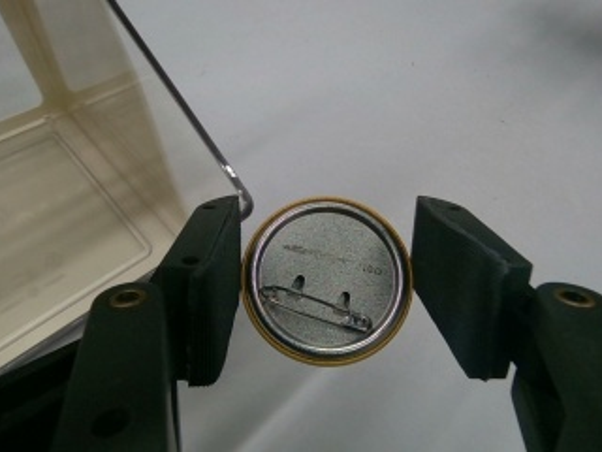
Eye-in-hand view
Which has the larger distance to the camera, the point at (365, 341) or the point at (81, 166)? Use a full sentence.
Of the point at (365, 341) and the point at (81, 166), the one sitting further away is the point at (81, 166).
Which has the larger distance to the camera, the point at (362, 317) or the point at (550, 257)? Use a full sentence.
Of the point at (362, 317) and the point at (550, 257), the one sitting further away is the point at (550, 257).
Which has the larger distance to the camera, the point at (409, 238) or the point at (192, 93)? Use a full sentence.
Of the point at (409, 238) and the point at (192, 93), the one sitting further away is the point at (192, 93).
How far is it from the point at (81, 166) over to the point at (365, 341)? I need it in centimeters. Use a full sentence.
Going straight from the point at (81, 166) to the point at (365, 341) covers 17.9 centimetres.
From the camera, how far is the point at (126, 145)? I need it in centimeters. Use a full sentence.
The point at (126, 145) sits 19.1 centimetres from the camera.
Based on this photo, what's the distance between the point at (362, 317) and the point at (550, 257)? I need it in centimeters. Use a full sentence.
The straight-line distance between the point at (362, 317) and the point at (550, 257) is 15.1 centimetres.
